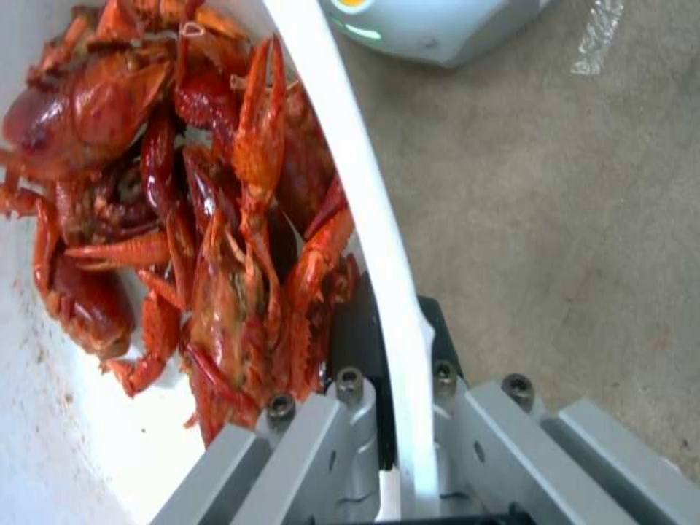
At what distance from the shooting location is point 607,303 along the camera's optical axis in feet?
2.215

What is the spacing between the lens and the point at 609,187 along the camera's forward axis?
0.644m

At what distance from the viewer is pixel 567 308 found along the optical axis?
2.295ft

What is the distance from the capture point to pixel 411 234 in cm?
79.4

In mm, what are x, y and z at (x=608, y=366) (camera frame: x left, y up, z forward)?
(-503, -151, 690)

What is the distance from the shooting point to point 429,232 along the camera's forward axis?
777 mm

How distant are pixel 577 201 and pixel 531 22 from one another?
0.858 feet

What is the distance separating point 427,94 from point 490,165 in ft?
0.549

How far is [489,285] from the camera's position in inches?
29.45

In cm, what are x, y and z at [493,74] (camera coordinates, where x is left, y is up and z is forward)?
(-27.6, 27.3, 68.3)

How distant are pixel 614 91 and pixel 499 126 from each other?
0.187 meters

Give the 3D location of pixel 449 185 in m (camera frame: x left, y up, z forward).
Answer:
(-0.209, 0.122, 0.747)

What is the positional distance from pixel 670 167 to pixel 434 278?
43.3 cm

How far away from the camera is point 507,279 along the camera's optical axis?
73.3cm

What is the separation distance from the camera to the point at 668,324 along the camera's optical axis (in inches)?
25.50

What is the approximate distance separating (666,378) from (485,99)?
51.6cm

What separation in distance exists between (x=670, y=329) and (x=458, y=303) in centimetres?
37.3

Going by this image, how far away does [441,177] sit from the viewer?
2.459 ft
